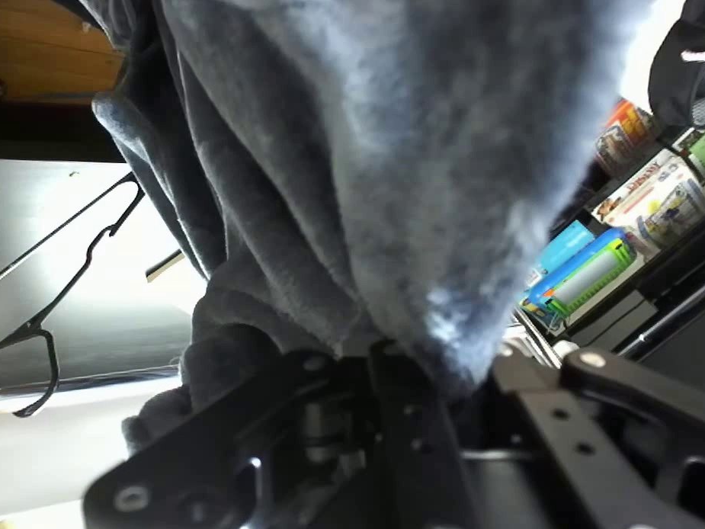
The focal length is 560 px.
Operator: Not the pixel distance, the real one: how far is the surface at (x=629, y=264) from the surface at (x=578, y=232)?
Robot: Approximately 22.6 cm.
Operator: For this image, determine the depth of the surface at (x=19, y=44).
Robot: Approximately 102.1 cm.
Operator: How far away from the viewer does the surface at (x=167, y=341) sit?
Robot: About 114.5 cm.
